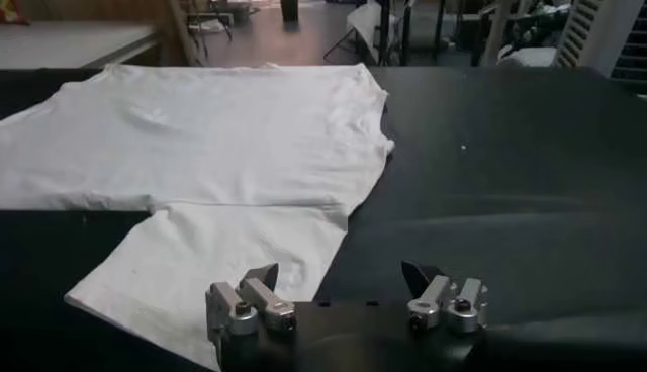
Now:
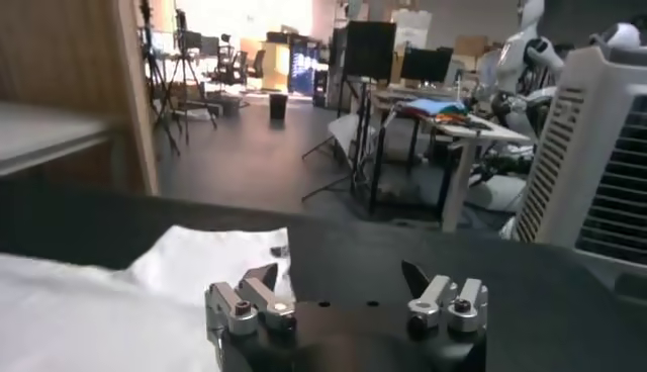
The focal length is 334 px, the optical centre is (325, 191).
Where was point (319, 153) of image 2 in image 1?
[341, 49]
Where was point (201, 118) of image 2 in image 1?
[214, 30]
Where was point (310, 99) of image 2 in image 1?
out of view
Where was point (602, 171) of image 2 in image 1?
[643, 1]
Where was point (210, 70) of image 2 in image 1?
out of view
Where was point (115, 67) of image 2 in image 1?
out of view
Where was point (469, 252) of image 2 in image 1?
[503, 75]
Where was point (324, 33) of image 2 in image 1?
out of view
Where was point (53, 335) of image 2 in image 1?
[216, 137]
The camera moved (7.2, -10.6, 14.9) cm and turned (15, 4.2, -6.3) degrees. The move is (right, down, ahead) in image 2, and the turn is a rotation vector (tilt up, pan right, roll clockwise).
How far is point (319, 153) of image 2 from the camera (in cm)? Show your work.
In image 1: (341, 49)
Lens distortion: small
With the camera's turn undone = (341, 49) rotated by (-15, -4.2, 6.3) degrees = (326, 145)
Shift in y = 145 - 153 = -8 px, too small to triangulate
Estimated depth: about 371.2 cm
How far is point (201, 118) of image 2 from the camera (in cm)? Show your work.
In image 1: (214, 30)
Lens distortion: small
With the camera's turn undone = (214, 30) rotated by (-15, -4.2, 6.3) degrees = (210, 114)
Shift in x = 210 - 201 = 9 px, too small to triangulate
Estimated depth: about 471.4 cm
